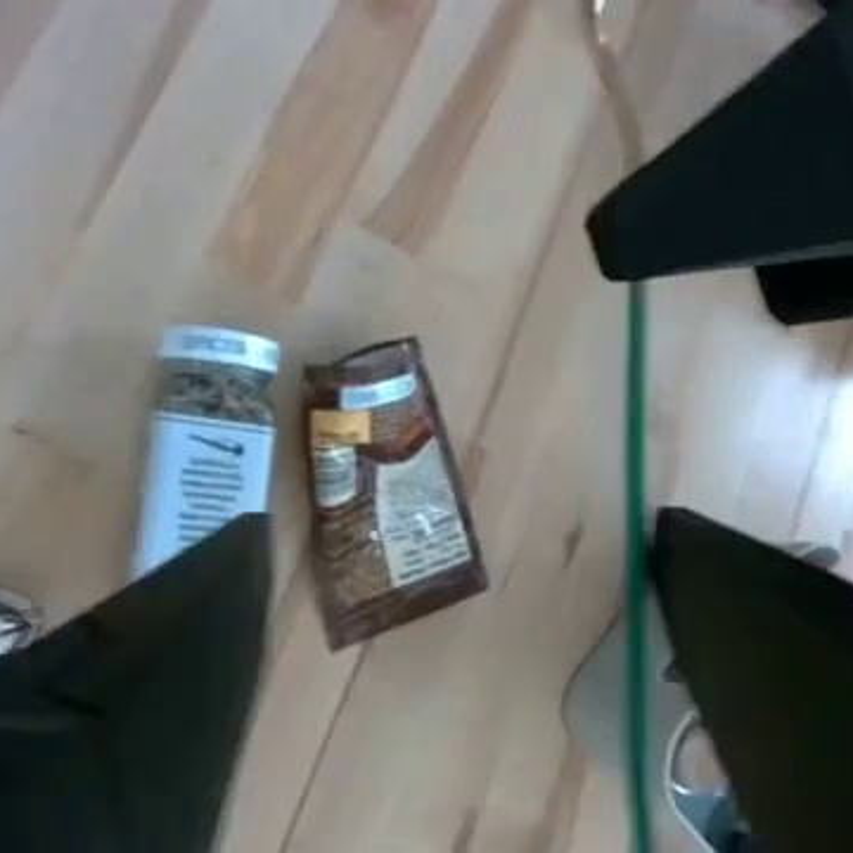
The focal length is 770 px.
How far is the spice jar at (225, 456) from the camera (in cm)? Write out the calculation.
Actual size ≈ 4.2 cm
Edges: (148, 448), (270, 462)
Size in the image = √((270 - 148)² + (462 - 448)²) = 123 px
Distance from the camera = focal length · actual size / size in the image = 770 · 4.2 / 123 = 26.3 cm
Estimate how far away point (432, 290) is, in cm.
35.5
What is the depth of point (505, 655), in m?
0.363
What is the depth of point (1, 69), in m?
0.287
